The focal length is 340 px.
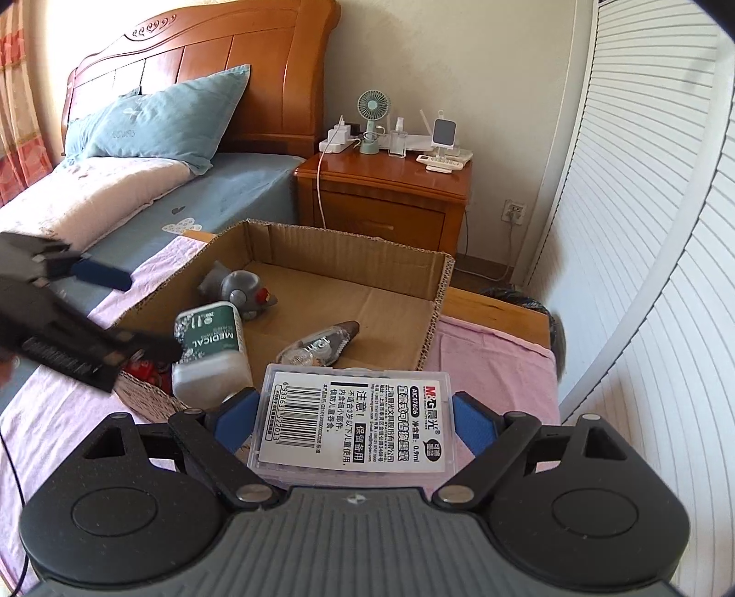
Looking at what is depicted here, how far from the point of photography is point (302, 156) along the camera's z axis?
1.02 metres

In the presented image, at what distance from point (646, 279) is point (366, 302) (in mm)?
429

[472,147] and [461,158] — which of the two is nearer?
[461,158]

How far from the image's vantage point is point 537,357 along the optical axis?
0.33 m

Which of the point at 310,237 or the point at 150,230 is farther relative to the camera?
the point at 150,230

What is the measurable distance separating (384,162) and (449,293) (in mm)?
681

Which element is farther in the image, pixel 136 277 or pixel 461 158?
pixel 461 158

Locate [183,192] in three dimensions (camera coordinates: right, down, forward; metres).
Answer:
(-0.480, -0.338, 0.813)

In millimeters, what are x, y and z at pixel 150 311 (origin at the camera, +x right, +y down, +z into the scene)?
(-196, -4, 282)

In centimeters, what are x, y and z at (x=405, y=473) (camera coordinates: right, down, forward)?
(1.7, 5.7, 11.4)

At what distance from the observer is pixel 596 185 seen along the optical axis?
2.218 ft

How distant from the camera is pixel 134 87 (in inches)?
40.33

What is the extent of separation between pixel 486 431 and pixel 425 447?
0.089 ft

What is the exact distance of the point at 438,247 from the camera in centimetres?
92.5

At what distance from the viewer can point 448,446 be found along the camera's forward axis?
0.12 m

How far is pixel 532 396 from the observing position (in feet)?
0.97

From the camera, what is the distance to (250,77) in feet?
2.98

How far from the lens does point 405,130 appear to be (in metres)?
1.05

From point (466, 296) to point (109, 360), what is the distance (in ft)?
1.23

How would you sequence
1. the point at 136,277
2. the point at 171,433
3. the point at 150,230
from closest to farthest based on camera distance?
the point at 171,433 → the point at 136,277 → the point at 150,230

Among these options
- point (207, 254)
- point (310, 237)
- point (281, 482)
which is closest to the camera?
point (281, 482)

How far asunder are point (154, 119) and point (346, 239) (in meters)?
0.98

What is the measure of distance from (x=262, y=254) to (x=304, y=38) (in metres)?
0.89
